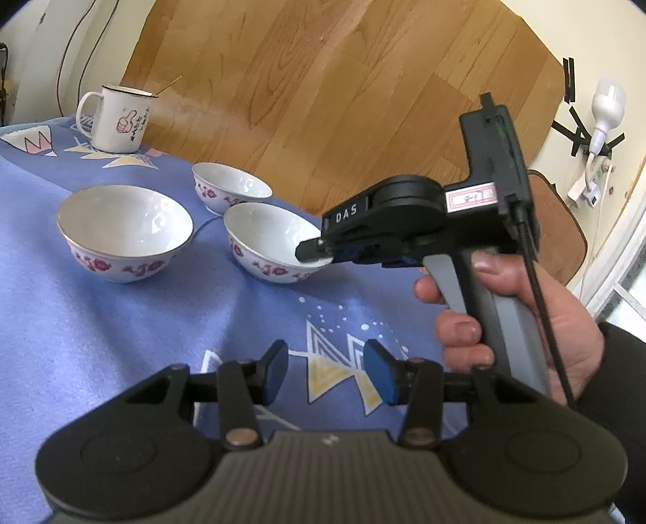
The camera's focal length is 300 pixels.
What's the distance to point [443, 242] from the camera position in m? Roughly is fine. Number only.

0.17

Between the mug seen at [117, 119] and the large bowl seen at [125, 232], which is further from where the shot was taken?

mug

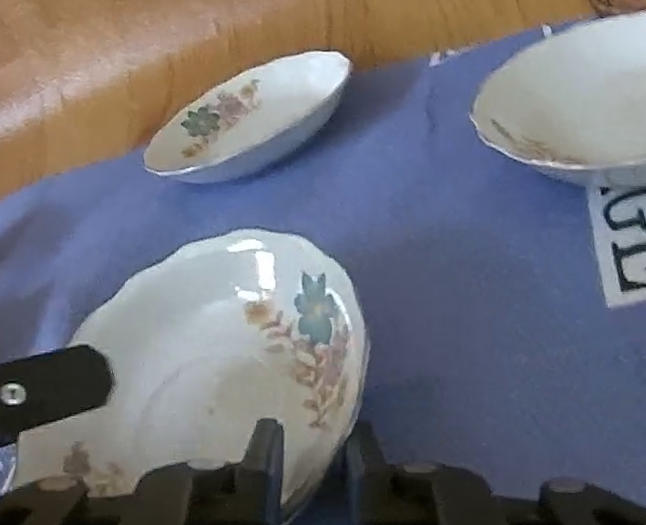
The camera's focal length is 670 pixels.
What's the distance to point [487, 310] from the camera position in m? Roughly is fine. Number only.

0.19

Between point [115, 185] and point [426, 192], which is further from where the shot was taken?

point [115, 185]

